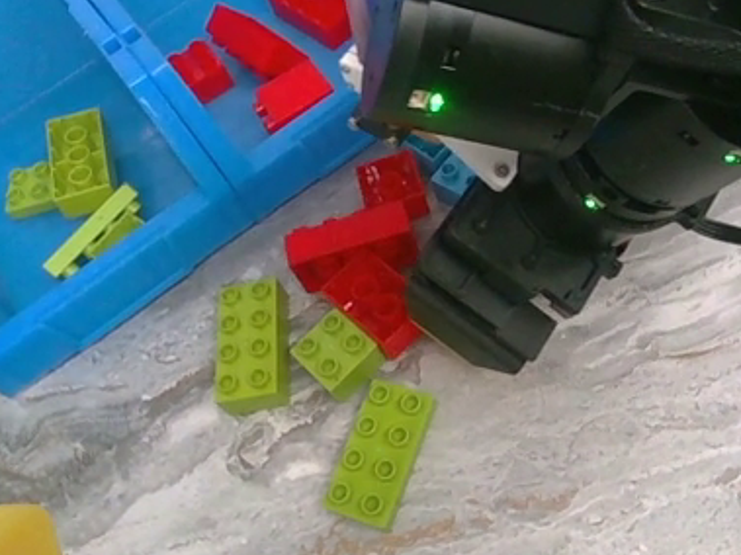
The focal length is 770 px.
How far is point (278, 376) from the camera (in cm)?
36.8
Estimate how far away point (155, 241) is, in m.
0.377
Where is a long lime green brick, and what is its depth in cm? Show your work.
Pixel: (388, 434)
Opposite edges: (355, 518), (404, 388)
Apparent size = √((404 - 355)² + (518 - 388)²) = 139 px
Actual size ≈ 6.2 cm
Depth = focal length · actual size / apparent size = 770 · 6.2 / 139 = 34.3 cm
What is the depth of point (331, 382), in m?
0.363
